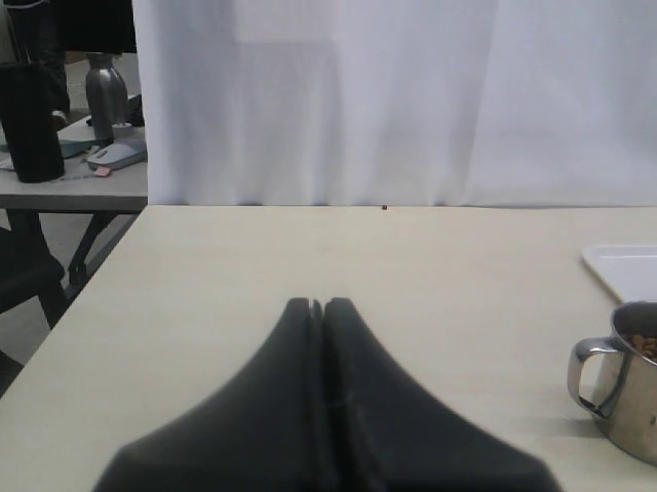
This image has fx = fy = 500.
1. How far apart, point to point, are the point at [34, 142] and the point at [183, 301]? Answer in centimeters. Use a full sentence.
Measured point to point, the point at [34, 142] and the point at [183, 301] are 50.8 cm apart.
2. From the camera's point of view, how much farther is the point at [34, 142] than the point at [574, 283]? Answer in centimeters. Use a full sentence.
Depth-wise, the point at [34, 142] exceeds the point at [574, 283] by 30.0 cm.
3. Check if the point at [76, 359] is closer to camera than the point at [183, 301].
Yes
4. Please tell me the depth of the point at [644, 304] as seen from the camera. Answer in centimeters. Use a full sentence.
The distance between the lens and the point at [644, 304] is 36.0 cm.
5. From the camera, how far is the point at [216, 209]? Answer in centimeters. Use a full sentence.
The range from the camera to the point at [216, 209] is 68.8 cm.
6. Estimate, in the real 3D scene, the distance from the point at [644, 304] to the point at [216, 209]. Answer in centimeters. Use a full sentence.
The point at [644, 304] and the point at [216, 209] are 50.4 cm apart.
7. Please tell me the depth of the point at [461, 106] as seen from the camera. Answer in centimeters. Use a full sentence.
The point at [461, 106] appears at a camera distance of 63.1 cm.
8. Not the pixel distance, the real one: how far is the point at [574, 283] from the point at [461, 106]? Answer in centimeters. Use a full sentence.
The segment joining the point at [574, 283] and the point at [461, 106] has a length of 25.0 cm.
